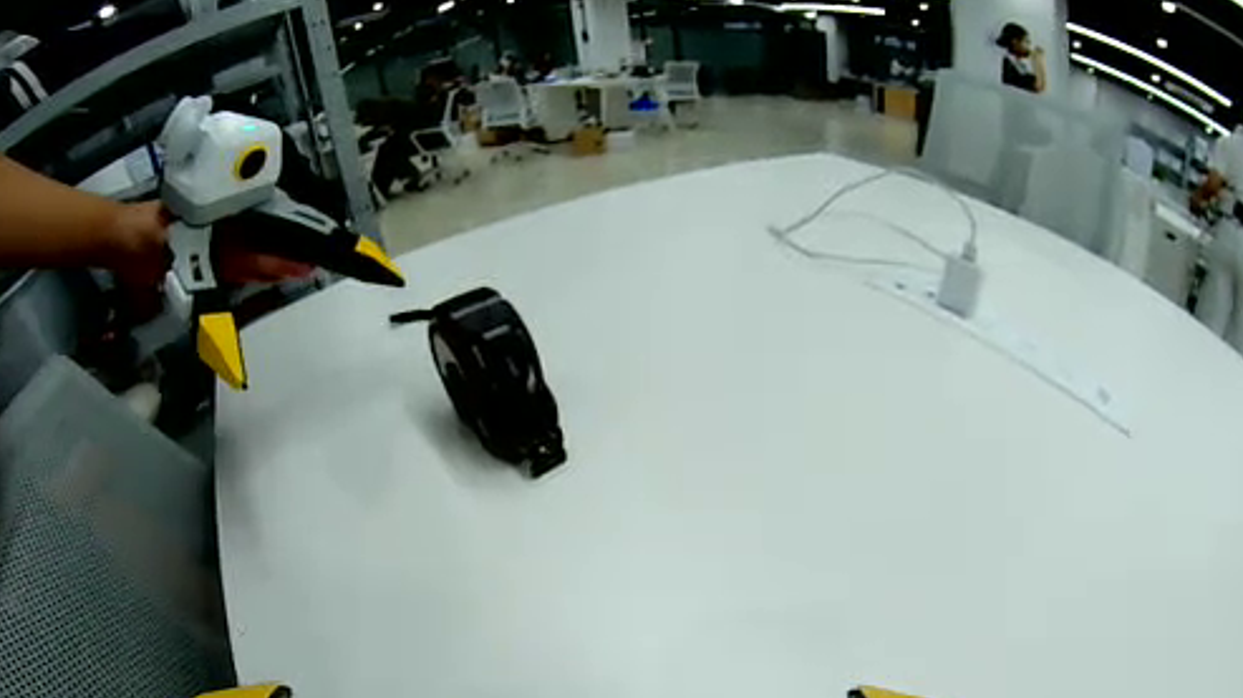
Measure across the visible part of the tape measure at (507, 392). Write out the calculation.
True size ≈ 10.9 cm
Edge pixels: (445, 303), (558, 464)
Apparent size = √((558 - 445)² + (464 - 303)²) = 197 px
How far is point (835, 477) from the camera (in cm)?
26.9
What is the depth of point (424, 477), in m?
0.306
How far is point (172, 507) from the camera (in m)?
0.286
